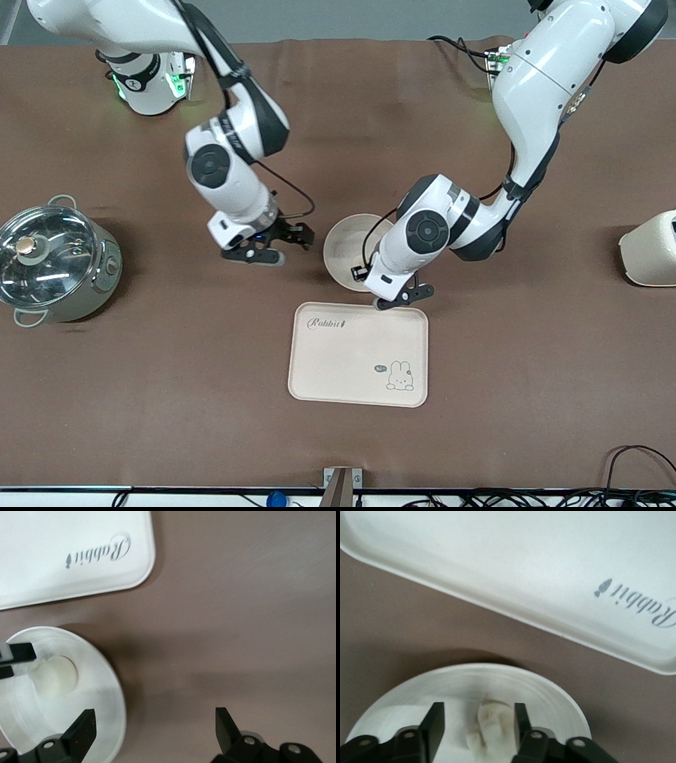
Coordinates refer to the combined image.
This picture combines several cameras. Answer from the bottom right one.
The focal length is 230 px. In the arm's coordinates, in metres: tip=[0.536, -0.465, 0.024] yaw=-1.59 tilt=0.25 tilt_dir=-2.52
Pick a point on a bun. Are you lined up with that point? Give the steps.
Bun: pixel (495, 730)
Going straight down, the gripper lands at: (477, 718)
Error right in the image ~ 0.011 m
Error up in the image ~ -0.005 m
Image right, in the arm's axes = (cos(yaw), sin(yaw)) = (cos(-1.59), sin(-1.59)) = (-0.019, -1.000)
Image up, in the arm's axes = (-sin(yaw), cos(yaw)) = (1.000, -0.019)
Move = error right * image right + error up * image up = 0.011 * (-0.019, -1.000) + (-0.005) * (1.000, -0.019) = (-0.005, -0.011) m
Target = tip + move = (0.536, -0.465) + (-0.005, -0.011) = (0.531, -0.476) m
Distance to move = sqrt((-0.005)**2 + (-0.011)**2) = 0.012 m
Lined up (within 0.02 m)? 0.012 < 0.02, so yes
